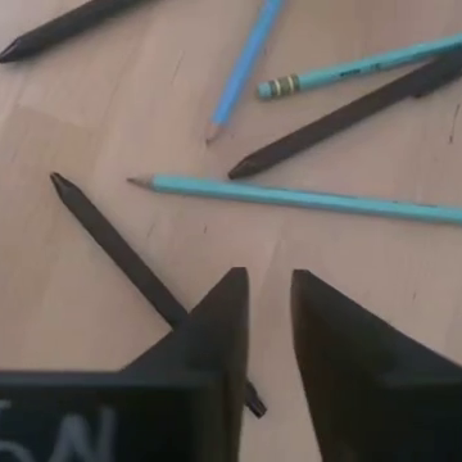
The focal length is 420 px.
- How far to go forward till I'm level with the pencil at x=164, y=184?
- 9.2 centimetres from the fingertips.
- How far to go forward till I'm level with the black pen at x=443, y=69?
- 12.9 centimetres from the fingertips.
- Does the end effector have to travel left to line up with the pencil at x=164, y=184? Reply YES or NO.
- YES
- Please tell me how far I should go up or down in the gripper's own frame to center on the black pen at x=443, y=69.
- It's 5.7 centimetres up.
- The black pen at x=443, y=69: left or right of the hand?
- Pretty sure it's right.
